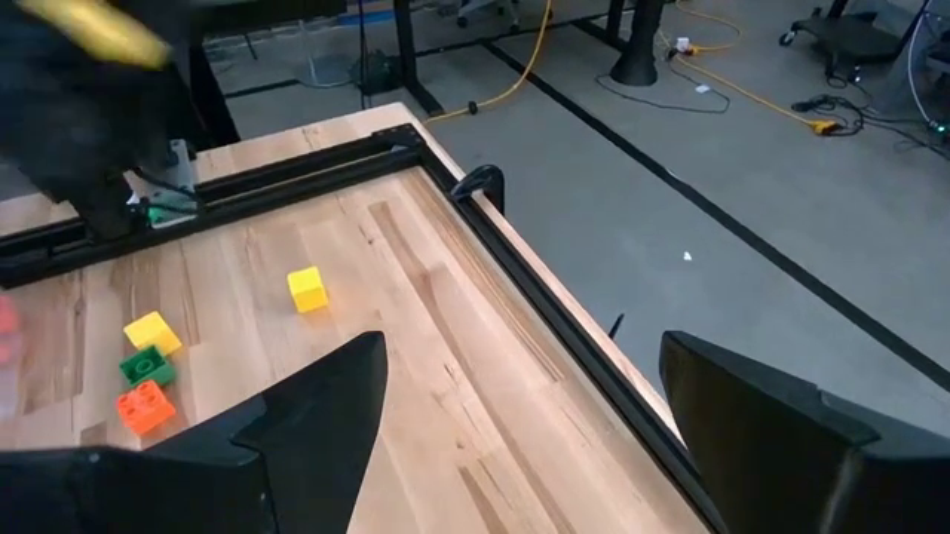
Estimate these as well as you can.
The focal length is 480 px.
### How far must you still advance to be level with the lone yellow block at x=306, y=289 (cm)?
34 cm more.

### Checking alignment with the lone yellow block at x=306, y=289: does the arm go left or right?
Left, that's it.

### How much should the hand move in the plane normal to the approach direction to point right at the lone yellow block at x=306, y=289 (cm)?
Move 19 cm left and 13 cm down.

